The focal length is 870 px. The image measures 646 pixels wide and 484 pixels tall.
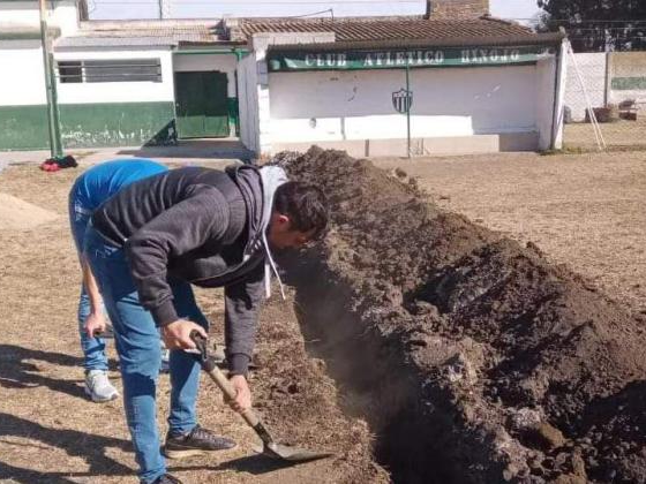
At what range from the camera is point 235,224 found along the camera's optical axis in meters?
3.26

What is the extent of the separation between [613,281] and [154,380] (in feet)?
15.6

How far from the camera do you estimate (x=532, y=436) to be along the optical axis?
12.8 ft

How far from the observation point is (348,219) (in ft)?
28.7

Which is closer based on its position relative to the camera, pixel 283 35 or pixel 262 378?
pixel 262 378

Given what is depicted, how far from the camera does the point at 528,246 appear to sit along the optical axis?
7201mm

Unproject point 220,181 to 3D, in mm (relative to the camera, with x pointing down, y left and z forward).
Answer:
(-231, 389, 3325)

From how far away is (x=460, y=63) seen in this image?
20120 millimetres

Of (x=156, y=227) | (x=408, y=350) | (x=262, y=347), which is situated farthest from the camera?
(x=262, y=347)

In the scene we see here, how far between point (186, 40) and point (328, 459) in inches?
976

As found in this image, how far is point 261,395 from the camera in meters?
5.09

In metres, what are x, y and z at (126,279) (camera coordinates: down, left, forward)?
(0.15, 0.79, 3.52)

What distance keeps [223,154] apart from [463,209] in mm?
11010

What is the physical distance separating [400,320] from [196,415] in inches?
57.1

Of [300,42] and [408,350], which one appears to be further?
[300,42]

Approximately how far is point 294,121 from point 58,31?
29.9 ft

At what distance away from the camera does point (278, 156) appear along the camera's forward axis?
15.6 metres

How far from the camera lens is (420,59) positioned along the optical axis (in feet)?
65.4

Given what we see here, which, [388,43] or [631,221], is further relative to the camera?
[388,43]

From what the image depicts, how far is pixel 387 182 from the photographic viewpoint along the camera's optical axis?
34.0 feet

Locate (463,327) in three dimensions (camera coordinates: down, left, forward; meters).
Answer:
(0.52, -0.84, 5.27)

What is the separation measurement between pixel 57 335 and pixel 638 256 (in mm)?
5275

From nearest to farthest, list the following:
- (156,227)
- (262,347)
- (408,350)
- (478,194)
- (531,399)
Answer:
(156,227), (531,399), (408,350), (262,347), (478,194)
